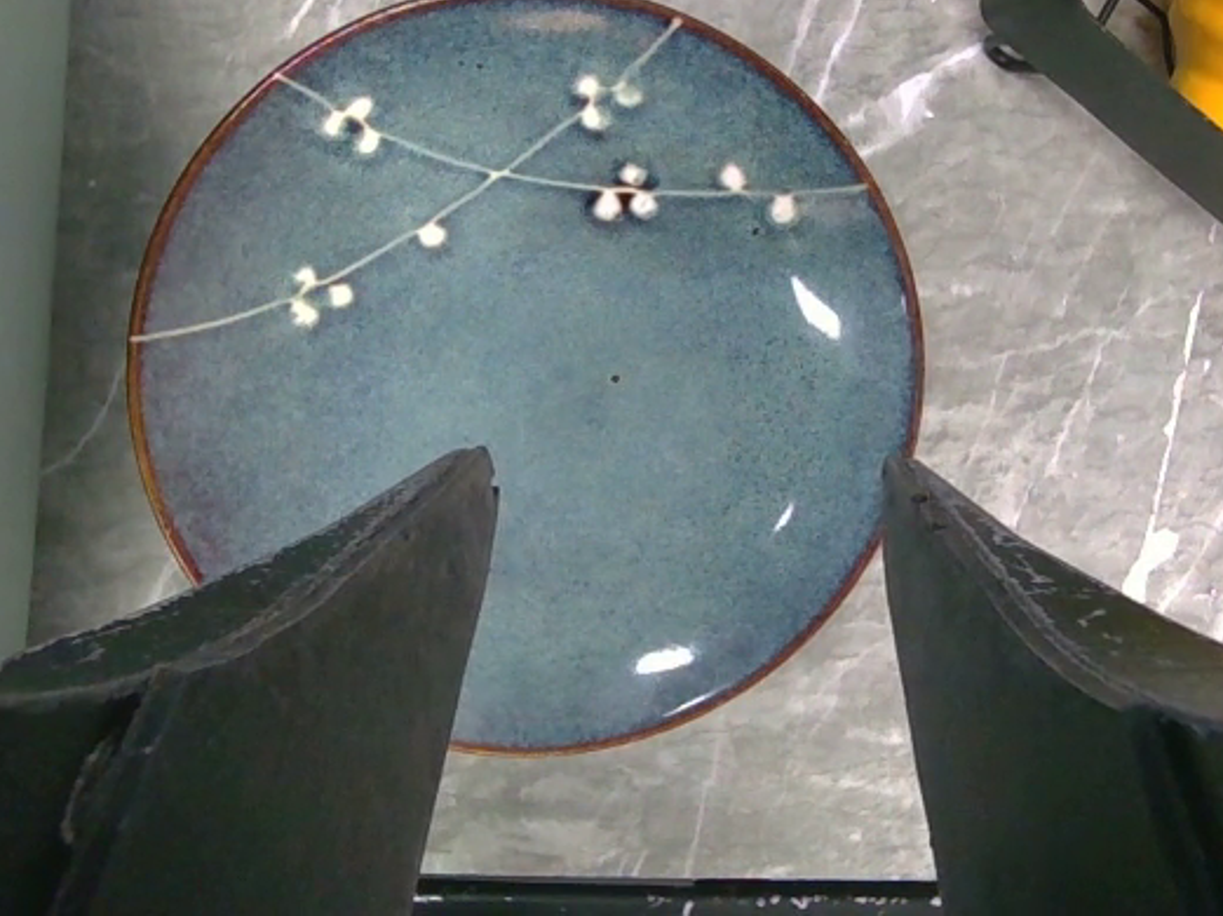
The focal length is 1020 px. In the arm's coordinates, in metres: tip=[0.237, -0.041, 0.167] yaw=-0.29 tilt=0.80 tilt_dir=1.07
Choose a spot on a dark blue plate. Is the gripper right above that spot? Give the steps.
Dark blue plate: at (524, 245)
Going straight down, the gripper lands at: (597, 362)
Offset right in the picture ≈ -0.020 m
Offset up in the picture ≈ 0.034 m
Picture right, in the arm's axes = (cos(yaw), sin(yaw)) = (cos(-0.29), sin(-0.29)) = (0.958, -0.286)
Picture up, in the arm's axes = (-sin(yaw), cos(yaw)) = (0.286, 0.958)
Move = offset right × picture right + offset up × picture up = -0.020 × (0.958, -0.286) + 0.034 × (0.286, 0.958) = (-0.009, 0.038) m
Target = tip + move = (0.237, -0.041) + (-0.009, 0.038) = (0.228, -0.003) m
Distance to move = √((-0.009)² + 0.038²) = 0.039 m
Lined up (within 0.02 m)? 0.039 ≥ 0.02, so no
